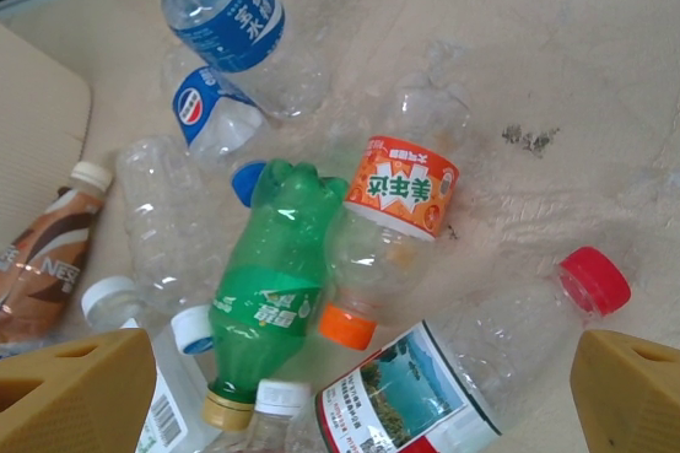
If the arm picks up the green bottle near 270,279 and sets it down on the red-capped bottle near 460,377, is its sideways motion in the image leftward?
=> no
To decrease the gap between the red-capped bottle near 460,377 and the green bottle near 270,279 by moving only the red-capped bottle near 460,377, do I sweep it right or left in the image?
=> left
